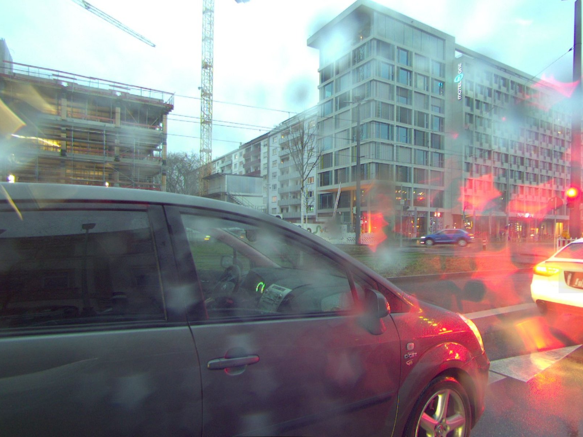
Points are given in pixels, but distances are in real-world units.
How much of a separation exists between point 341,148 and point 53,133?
4239cm

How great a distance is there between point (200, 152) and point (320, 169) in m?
22.3

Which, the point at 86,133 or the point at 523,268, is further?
the point at 86,133

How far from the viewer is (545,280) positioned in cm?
573

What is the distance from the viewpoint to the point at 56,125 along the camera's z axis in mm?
39357

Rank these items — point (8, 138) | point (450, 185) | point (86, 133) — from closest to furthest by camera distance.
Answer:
point (8, 138)
point (86, 133)
point (450, 185)

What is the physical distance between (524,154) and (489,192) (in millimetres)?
15910

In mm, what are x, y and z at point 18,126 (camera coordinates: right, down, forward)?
(-31560, -10135, 40013)

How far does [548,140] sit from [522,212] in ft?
62.3

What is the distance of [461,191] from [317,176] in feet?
82.5

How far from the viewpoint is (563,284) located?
547cm

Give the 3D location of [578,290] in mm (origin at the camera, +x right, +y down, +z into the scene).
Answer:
(4104, 988, 5343)

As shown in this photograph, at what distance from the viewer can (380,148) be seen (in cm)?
5743

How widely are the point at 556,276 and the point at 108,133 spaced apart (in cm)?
4313

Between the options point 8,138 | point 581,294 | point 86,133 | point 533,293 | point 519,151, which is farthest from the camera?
point 519,151

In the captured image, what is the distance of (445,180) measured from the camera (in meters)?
65.3

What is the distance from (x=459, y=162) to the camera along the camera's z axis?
64.6 meters

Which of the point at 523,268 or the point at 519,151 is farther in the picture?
the point at 519,151

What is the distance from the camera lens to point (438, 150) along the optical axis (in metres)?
64.5

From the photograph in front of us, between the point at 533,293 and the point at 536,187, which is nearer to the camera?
the point at 533,293

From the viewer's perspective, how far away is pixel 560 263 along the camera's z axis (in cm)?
559

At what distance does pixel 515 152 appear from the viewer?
2928 inches

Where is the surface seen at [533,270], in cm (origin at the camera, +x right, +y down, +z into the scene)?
(383, 80, 588)
